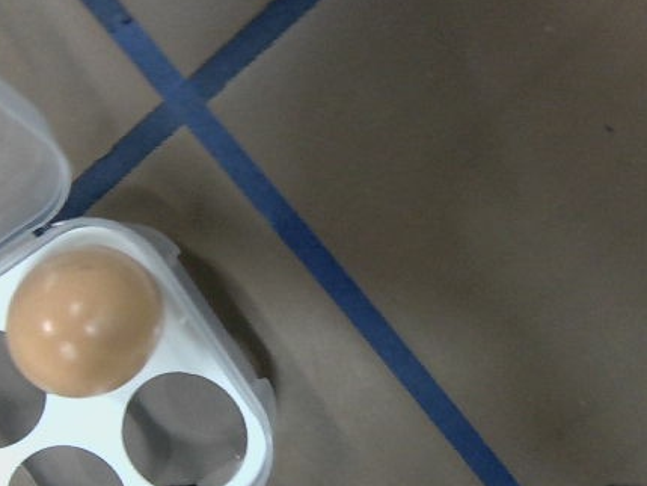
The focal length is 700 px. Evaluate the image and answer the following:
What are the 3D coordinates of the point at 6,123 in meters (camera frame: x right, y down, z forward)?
(-0.106, -0.040, 0.238)

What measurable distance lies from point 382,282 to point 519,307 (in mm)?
47

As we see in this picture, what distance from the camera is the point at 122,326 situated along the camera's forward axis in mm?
189

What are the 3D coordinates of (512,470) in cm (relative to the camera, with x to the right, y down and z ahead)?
(6.6, 8.0, 24.0)

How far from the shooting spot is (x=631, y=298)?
23.3cm

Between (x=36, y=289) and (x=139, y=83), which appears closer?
(x=36, y=289)

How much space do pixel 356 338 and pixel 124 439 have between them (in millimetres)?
83

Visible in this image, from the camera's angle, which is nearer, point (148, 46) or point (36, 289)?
point (36, 289)

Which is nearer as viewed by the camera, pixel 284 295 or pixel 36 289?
pixel 36 289

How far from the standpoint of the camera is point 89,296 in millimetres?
190

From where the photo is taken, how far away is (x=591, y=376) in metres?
0.236

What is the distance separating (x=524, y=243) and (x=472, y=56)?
0.064 m

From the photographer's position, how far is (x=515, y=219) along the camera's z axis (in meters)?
0.233

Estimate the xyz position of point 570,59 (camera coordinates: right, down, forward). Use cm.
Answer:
(8.0, -5.9, 22.8)

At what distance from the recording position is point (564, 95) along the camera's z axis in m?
0.229

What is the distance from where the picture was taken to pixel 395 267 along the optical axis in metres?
0.237

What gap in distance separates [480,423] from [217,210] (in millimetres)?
117

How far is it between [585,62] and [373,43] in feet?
0.226

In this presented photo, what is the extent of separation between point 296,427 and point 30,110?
0.462ft

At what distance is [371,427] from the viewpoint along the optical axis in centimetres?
24.2

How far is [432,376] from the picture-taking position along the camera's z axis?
9.43 inches
